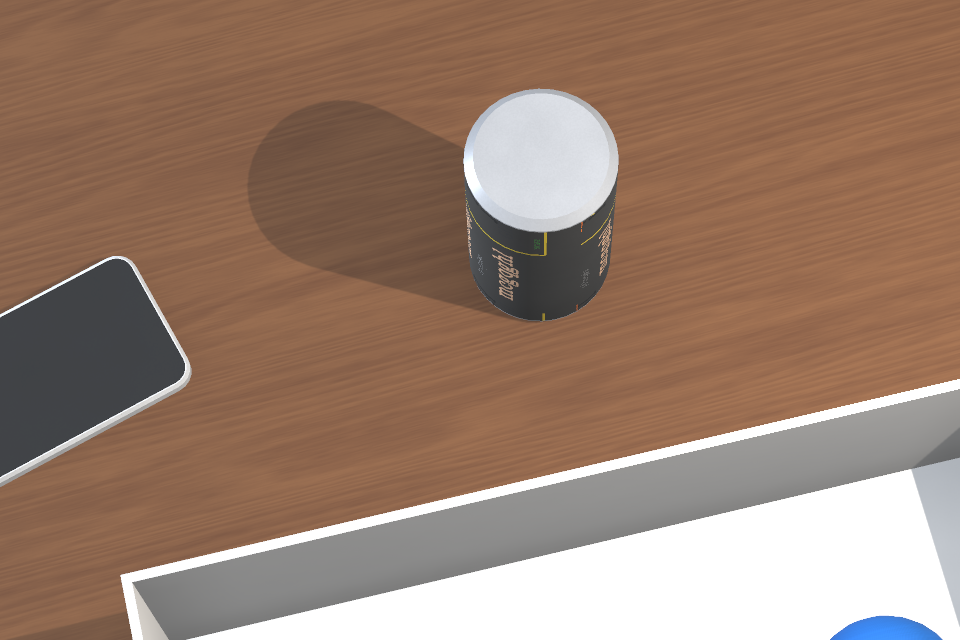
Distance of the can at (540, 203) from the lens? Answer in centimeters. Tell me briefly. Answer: Looks like 104.9 cm.
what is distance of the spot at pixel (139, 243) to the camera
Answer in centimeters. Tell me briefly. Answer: Depth: 117.7 cm.
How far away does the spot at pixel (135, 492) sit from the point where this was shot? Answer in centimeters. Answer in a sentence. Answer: The camera is 113.7 cm from the spot at pixel (135, 492).
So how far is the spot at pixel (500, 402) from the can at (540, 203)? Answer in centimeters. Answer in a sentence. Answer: That's roughly 13.3 cm.
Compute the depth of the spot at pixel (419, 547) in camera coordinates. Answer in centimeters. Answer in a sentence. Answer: The spot at pixel (419, 547) sits about 105.5 cm away.
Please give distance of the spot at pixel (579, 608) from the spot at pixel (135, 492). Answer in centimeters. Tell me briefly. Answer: Around 20.9 cm.
